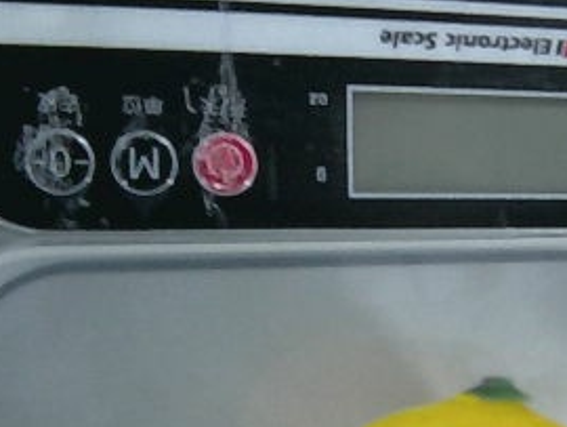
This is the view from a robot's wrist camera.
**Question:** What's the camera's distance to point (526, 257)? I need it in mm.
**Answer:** 203 millimeters

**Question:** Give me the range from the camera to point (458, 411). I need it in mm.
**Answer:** 158 millimeters

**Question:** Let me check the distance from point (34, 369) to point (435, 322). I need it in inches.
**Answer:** 3 inches

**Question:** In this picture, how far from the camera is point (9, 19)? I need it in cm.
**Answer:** 20 centimeters

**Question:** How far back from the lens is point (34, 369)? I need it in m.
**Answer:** 0.19 meters

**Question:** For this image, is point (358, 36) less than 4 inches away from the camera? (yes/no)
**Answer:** no

